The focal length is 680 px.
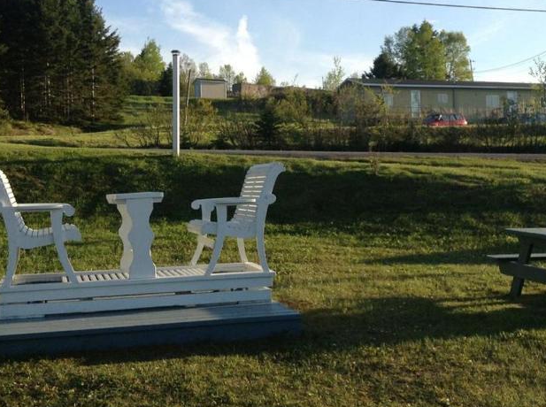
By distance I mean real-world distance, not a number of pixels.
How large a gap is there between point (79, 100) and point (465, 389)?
3454 cm

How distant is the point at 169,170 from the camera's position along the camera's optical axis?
43.5 ft

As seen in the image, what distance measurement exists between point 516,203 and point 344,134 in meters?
9.74

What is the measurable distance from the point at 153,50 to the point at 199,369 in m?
71.4

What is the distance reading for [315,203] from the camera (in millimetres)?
12183

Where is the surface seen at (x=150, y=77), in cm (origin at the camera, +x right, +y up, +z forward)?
(-1120, 1158, 6189)

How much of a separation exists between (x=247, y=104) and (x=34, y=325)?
127ft

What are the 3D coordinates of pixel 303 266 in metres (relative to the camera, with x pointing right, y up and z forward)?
(0.36, -0.75, 8.20)

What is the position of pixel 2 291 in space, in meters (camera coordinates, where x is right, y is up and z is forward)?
(-1.92, -0.62, 4.90)

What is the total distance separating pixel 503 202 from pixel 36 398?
998 cm

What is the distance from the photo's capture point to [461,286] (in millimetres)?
7162

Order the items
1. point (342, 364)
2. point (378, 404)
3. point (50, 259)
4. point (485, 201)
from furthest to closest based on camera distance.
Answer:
point (485, 201) > point (50, 259) > point (342, 364) > point (378, 404)

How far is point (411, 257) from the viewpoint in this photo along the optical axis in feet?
30.3

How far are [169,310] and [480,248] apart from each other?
6.03m

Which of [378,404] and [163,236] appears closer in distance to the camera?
[378,404]

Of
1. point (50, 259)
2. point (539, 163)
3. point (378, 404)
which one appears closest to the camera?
point (378, 404)

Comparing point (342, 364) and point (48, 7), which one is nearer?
point (342, 364)

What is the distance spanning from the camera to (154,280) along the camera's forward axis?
5.25m

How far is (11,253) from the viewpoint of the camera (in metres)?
4.98

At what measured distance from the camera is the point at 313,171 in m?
13.7

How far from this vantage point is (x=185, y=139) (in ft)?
65.9

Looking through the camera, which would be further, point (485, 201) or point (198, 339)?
point (485, 201)

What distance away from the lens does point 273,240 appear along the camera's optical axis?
1005 cm
